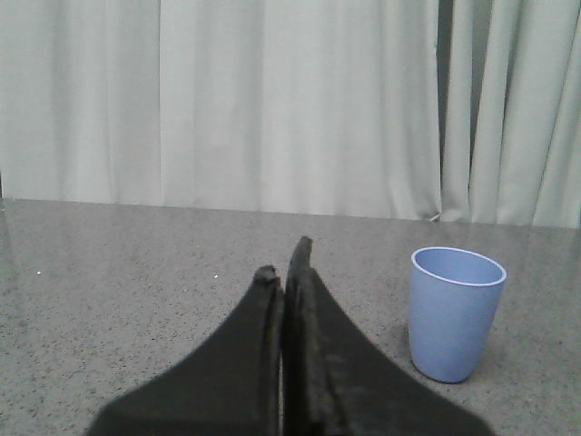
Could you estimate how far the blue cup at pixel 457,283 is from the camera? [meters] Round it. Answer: 0.36 meters
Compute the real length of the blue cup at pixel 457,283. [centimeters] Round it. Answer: 12 centimeters
